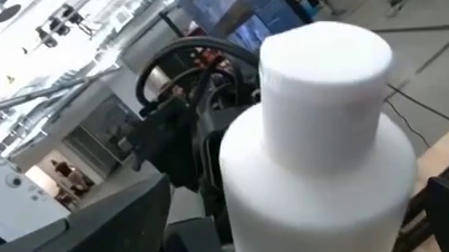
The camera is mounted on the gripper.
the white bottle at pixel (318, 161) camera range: 2.9 in.
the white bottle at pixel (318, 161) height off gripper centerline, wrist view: 0.9 in up.
